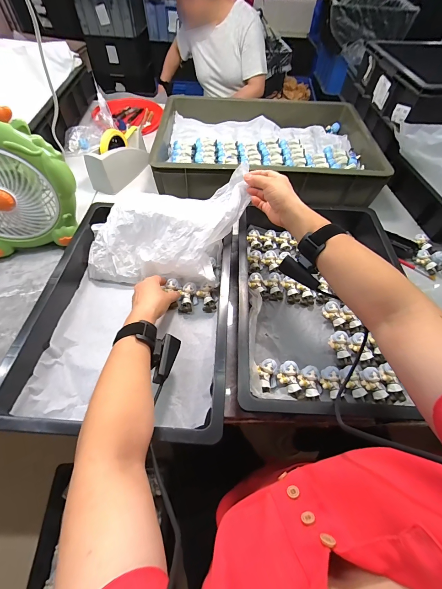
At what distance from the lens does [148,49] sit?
5.044 feet

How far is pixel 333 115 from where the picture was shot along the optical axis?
749 mm

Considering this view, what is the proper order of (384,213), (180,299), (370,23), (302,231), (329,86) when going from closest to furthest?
(302,231) < (180,299) < (384,213) < (370,23) < (329,86)

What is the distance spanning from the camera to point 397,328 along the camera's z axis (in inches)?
11.36

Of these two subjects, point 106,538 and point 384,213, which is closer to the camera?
point 106,538

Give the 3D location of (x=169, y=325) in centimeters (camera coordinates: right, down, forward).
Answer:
(-9.5, 5.7, 47.2)

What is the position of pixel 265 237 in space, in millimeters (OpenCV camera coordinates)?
(101, -129, 587)

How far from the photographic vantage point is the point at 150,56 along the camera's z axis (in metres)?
1.562

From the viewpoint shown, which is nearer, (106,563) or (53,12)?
(106,563)

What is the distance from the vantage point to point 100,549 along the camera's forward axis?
0.184 metres

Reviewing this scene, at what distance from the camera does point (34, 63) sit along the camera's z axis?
32.62 inches

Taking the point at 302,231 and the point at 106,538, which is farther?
the point at 302,231

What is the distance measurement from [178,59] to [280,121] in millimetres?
708

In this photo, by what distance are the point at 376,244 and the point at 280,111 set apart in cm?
52.3

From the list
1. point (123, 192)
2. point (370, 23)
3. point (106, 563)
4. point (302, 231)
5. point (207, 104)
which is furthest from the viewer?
point (370, 23)

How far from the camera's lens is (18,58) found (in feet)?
2.756

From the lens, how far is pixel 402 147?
23.41 inches

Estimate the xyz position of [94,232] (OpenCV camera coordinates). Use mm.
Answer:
(-249, -122, 511)

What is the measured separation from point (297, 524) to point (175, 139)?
829 millimetres

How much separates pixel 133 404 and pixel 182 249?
0.867ft

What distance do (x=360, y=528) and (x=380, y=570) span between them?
0.024m

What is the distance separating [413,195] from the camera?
1.916 feet

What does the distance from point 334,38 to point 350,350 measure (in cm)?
162.6
